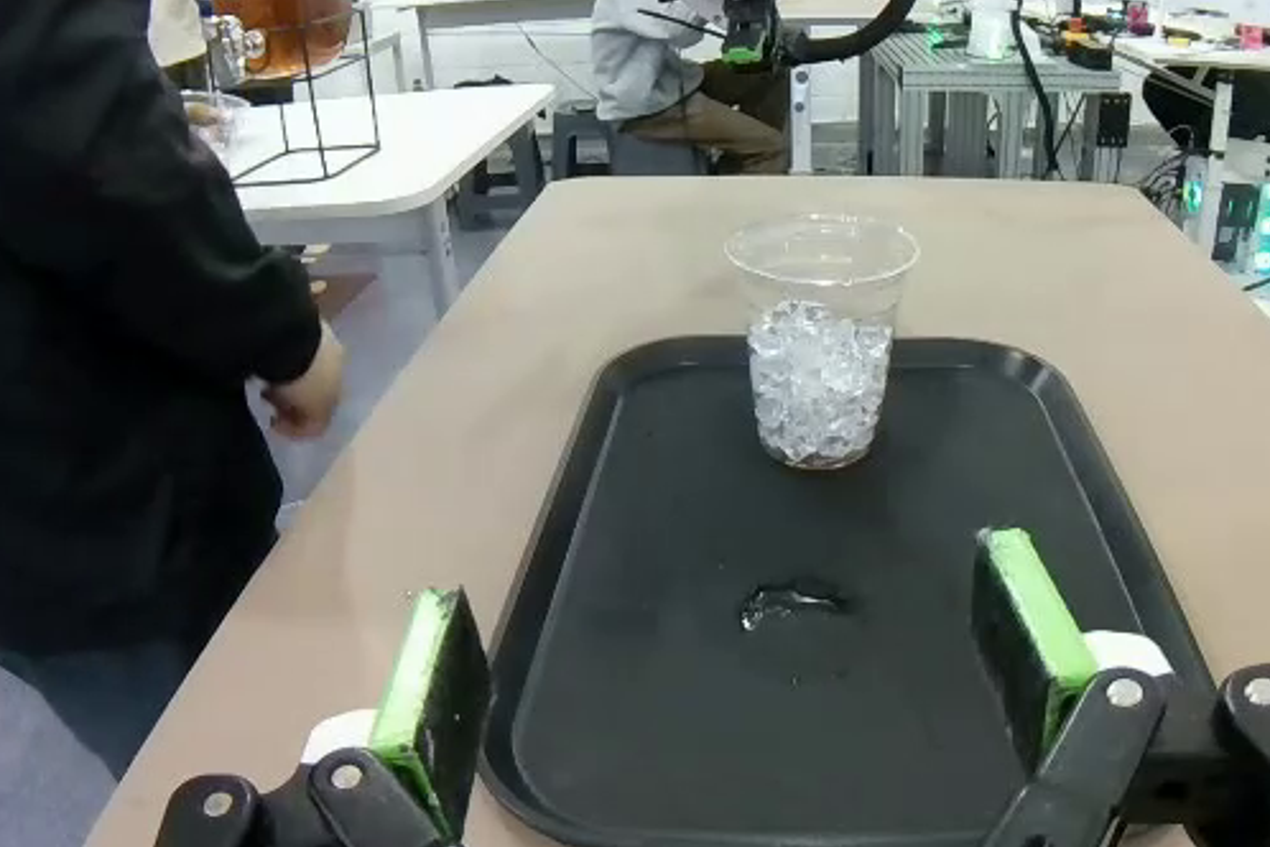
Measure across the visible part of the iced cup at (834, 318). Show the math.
True span ≈ 12.3 cm
Endpoints: (817, 215), (859, 457)
Span in pixels = √((859 − 817)² + (457 − 215)²) = 246 px
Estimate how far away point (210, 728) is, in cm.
29.5
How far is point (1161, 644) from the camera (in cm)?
31.6
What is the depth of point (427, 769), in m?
0.10
